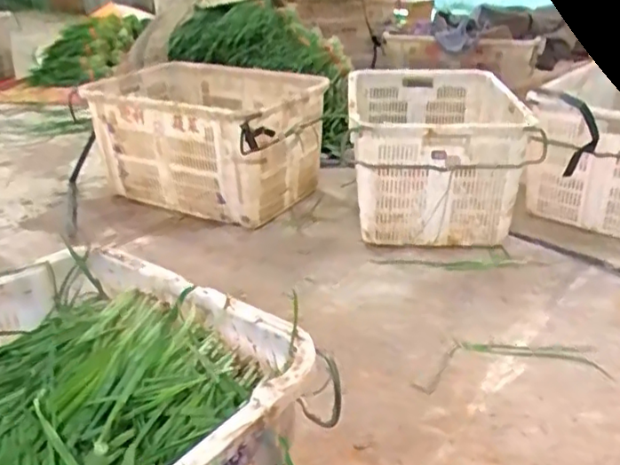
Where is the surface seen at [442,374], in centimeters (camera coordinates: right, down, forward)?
(25.8, 27.7, 122.9)

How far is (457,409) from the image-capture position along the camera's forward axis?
114.5cm

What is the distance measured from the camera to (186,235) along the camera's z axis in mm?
1730

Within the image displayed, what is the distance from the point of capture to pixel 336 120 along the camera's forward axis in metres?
2.35

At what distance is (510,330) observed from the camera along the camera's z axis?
4.427ft

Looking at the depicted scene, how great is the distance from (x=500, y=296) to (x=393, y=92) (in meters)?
0.88

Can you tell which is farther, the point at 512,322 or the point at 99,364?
the point at 512,322

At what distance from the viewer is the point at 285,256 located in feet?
5.37

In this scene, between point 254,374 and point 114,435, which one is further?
point 254,374

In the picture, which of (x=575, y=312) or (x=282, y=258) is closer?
(x=575, y=312)

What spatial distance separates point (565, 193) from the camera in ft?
5.92

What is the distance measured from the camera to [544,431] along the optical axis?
108.4 centimetres

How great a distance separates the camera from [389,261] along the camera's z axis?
1653 millimetres

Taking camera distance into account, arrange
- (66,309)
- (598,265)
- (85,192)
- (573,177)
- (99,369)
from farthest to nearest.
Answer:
(85,192), (573,177), (598,265), (66,309), (99,369)

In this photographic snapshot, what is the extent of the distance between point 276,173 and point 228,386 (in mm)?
1045

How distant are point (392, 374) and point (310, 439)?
0.783ft

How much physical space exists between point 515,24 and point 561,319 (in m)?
1.69

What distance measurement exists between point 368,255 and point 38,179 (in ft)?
3.84

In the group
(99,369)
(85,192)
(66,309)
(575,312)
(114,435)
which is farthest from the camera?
(85,192)

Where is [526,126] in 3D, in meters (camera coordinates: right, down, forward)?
(0.511, -0.251, 1.493)

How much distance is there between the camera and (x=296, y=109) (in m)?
1.66

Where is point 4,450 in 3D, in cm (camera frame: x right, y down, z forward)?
(-32.7, 23.4, 67.6)

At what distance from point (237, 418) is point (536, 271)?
115.4cm
